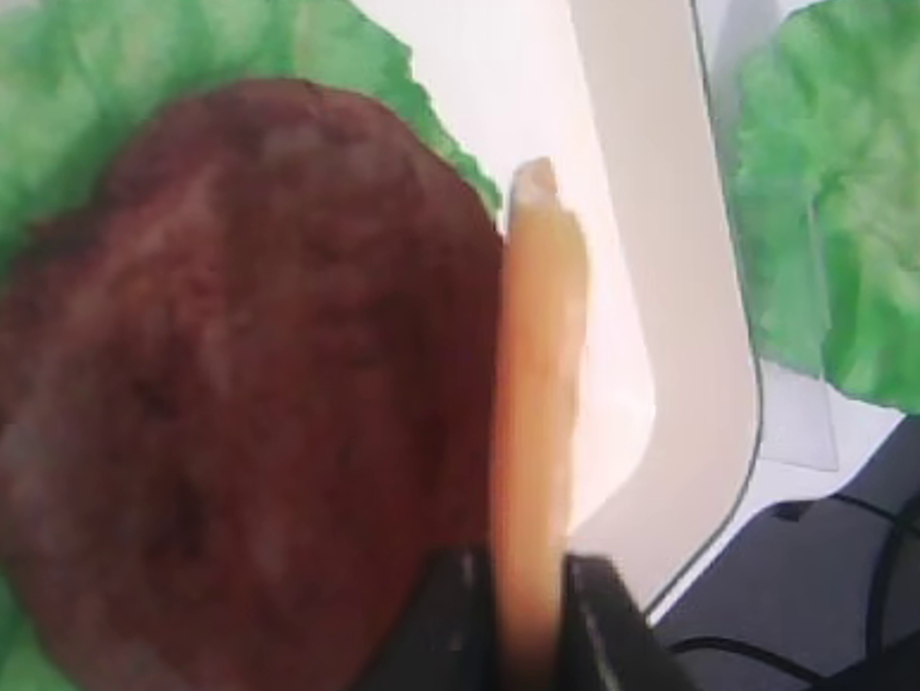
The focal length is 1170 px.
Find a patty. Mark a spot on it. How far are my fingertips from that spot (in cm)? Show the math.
Where the fingertips would meet: at (522, 600), depth ≈ 12.1 cm
Patty: at (220, 401), depth ≈ 14.5 cm
Ahead = object depth − fingertip depth = 14.5 − 12.1 = 2.4 cm
Right of the fingertips ≈ -3.7 cm
Down from the fingertips ≈ -1.9 cm
Straight-line distance = √(ahead² + right² + down²) = √(2.4² + (-3.7)² + (-1.9)²) = 4.8 cm
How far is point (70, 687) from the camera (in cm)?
15.7
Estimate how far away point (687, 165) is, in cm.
25.2
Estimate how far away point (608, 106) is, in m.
0.252
